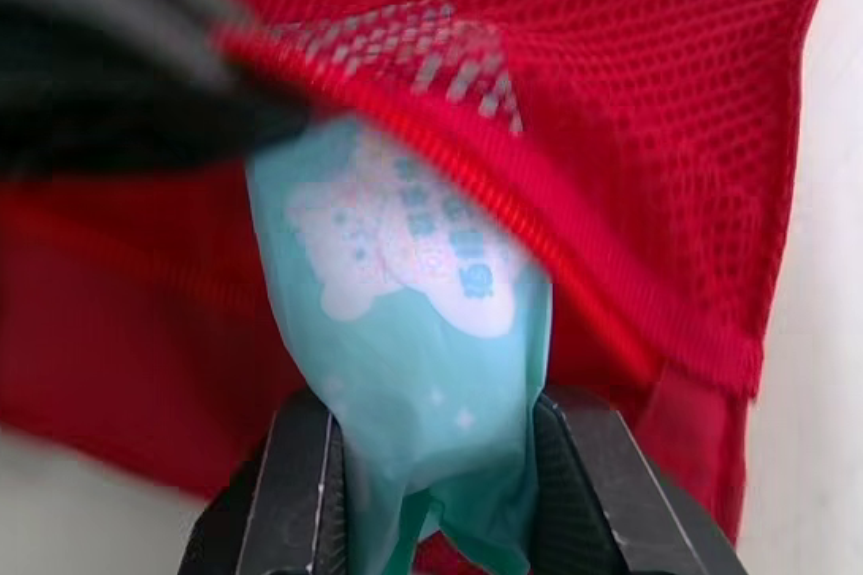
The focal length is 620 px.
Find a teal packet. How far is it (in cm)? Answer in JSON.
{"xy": [404, 281], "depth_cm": 7.4}
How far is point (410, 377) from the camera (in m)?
0.07
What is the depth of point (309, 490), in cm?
6.4
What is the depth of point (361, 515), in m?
0.07
